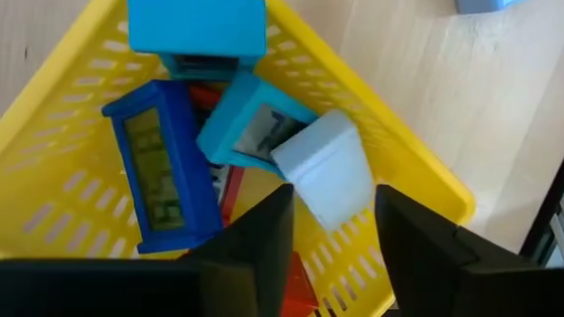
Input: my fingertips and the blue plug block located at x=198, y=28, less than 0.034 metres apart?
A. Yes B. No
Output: B
